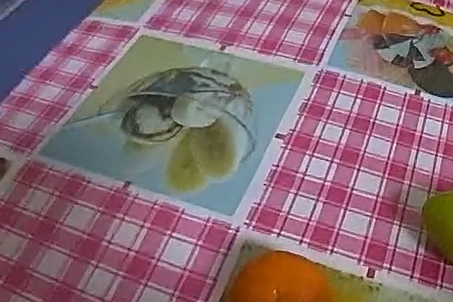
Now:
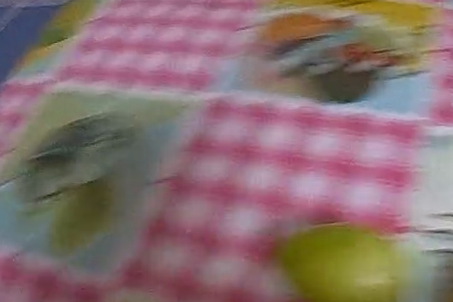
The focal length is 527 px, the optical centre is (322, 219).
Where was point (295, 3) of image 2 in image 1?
[385, 4]
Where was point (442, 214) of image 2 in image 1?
out of view
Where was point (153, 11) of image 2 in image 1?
out of view
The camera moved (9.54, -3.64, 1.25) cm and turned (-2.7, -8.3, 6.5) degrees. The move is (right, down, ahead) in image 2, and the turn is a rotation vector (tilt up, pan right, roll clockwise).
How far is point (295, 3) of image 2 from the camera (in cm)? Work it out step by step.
Match in image 1: (385, 4)
Lens distortion: too large to triangulate
Depth by eye ≈ 33.5 cm
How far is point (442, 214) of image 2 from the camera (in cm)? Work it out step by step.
Match in image 1: out of view, so can't triangulate
Depth by eye ≈ 24.0 cm
